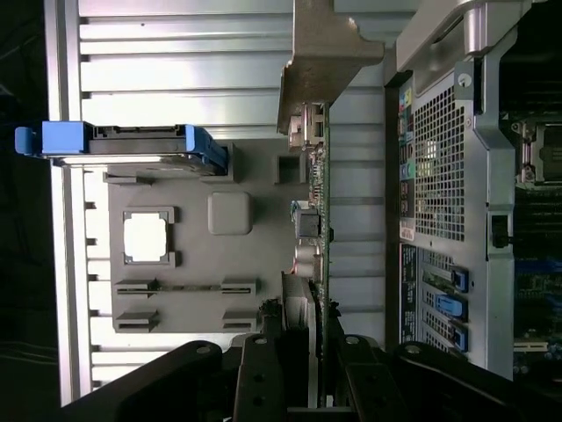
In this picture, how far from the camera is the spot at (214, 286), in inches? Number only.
14.5
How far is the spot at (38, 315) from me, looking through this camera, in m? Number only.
1.227
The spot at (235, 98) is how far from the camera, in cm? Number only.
37.2
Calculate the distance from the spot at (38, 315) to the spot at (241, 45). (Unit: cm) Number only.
130.8
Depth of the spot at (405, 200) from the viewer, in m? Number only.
0.343
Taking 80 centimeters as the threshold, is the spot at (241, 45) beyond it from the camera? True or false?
false
